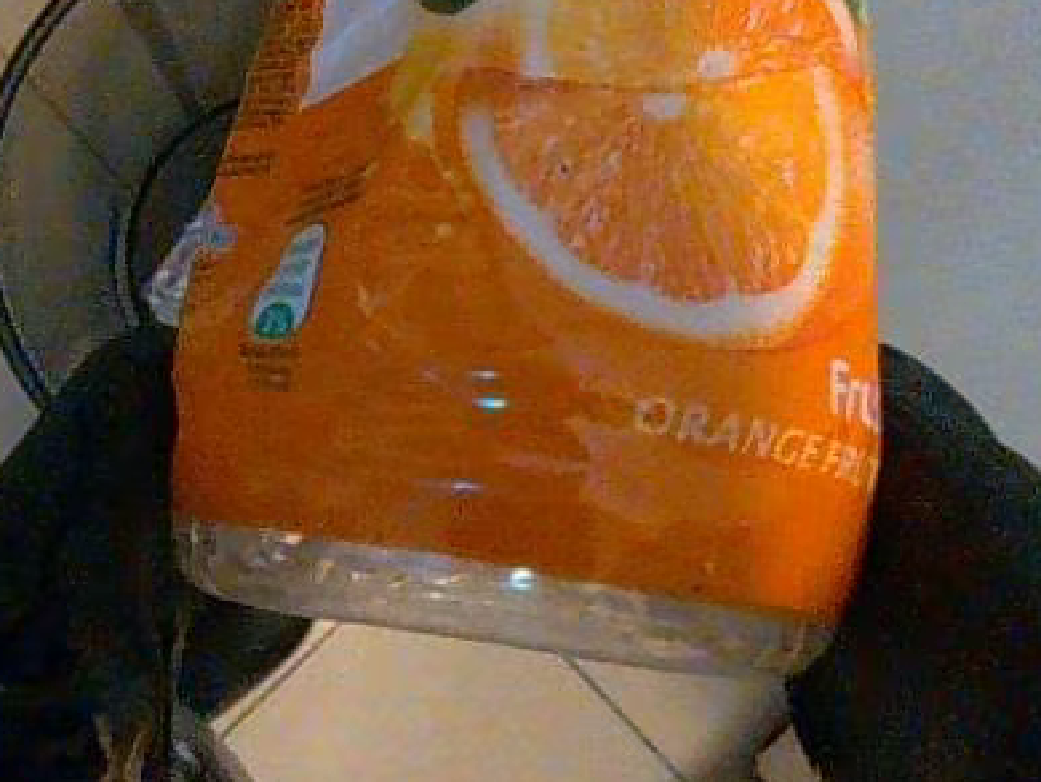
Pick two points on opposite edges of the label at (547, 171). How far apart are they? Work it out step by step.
Real span ≈ 5.2 cm
Edge pixels: (217, 170), (874, 172)
Apparent span = sqrt((874 - 217)^2 + (172 - 170)^2) = 657 px
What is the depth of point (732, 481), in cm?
6.8
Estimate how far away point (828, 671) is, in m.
0.076
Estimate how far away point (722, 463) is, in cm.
6.8
